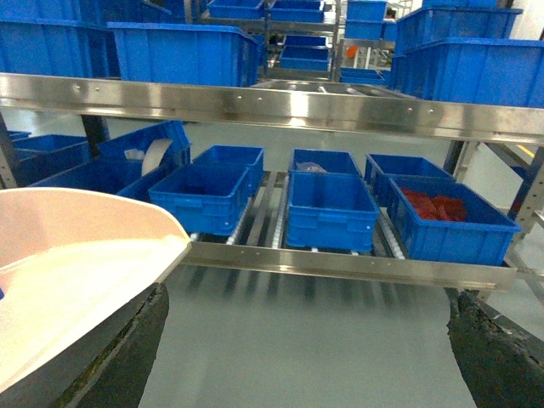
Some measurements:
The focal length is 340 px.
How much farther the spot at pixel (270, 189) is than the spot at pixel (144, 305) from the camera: 170 cm.
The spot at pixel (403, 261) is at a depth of 121 cm.
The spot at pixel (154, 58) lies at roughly 95 cm from the camera.
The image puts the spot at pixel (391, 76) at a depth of 154 cm.
